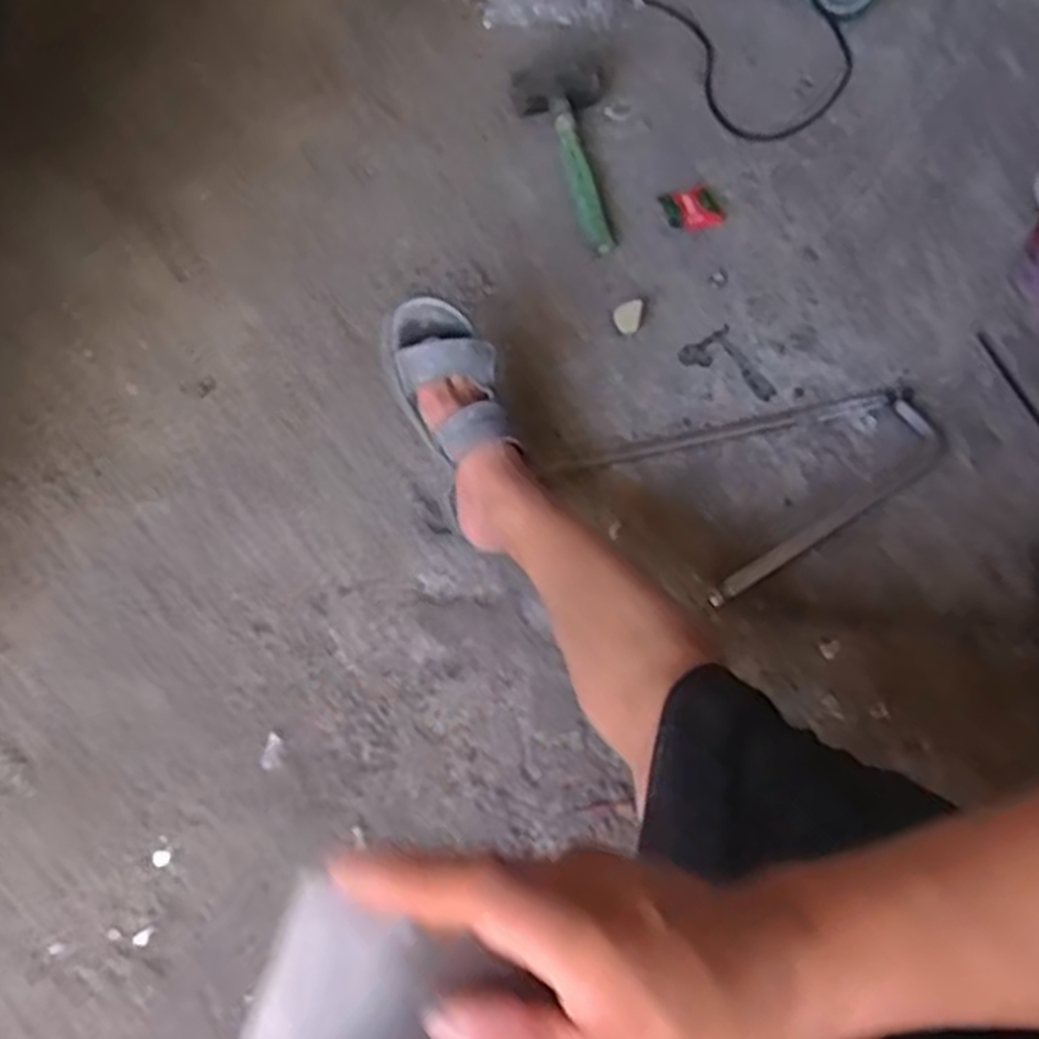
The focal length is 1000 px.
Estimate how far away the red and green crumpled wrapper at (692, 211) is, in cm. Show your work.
Edges: (665, 217), (720, 203)
True size ~ 7.3 cm
Size in pixels = sqrt((720 - 665)**2 + (217 - 203)**2) = 57 px
Distance = focal length * true size / size in pixels = 1000 * 7.3 / 57 = 128.1 cm
